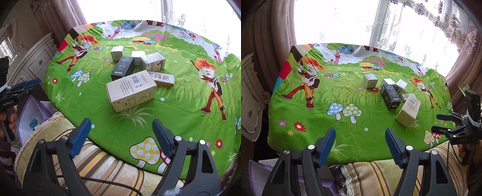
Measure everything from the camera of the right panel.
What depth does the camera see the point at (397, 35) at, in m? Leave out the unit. 0.50
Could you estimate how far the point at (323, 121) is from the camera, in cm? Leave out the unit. 23
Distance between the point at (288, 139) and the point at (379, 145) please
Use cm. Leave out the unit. 23
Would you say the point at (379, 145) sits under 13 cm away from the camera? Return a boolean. false
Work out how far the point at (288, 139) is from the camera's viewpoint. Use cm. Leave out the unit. 16
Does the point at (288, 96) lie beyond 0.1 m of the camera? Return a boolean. true
